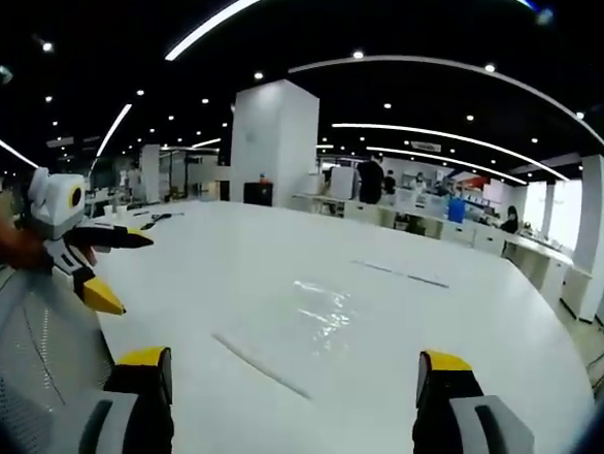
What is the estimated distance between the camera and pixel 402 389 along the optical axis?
0.180 meters

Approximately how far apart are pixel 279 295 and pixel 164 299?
218 millimetres

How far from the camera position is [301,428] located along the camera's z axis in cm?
13.7

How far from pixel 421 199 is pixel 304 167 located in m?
1.892

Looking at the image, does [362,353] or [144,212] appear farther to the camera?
[144,212]

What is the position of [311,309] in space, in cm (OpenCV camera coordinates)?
(1.7, 13.9, 35.0)

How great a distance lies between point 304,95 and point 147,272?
358.7cm

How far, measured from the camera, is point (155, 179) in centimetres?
495.8

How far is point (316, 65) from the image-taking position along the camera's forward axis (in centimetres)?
241.7

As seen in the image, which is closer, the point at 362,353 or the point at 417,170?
the point at 362,353

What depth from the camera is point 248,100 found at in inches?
118.44

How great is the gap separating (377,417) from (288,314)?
0.216 metres

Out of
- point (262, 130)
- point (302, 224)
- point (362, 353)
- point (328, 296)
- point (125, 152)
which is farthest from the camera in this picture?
point (125, 152)

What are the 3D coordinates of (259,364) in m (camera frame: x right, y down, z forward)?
(-0.051, 0.164, 0.218)

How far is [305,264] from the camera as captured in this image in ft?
1.778

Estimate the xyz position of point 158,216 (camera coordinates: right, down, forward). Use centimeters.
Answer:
(-80.0, -7.9, 102.2)

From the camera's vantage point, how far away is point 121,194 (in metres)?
3.647

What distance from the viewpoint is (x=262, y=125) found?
2967 mm

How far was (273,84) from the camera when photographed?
9.053 ft

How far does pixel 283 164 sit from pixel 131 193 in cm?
416.0

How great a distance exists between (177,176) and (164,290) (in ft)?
20.211

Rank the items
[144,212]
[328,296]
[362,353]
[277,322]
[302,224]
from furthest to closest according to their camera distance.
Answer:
[144,212] > [302,224] > [328,296] > [277,322] > [362,353]

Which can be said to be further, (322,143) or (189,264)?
(322,143)
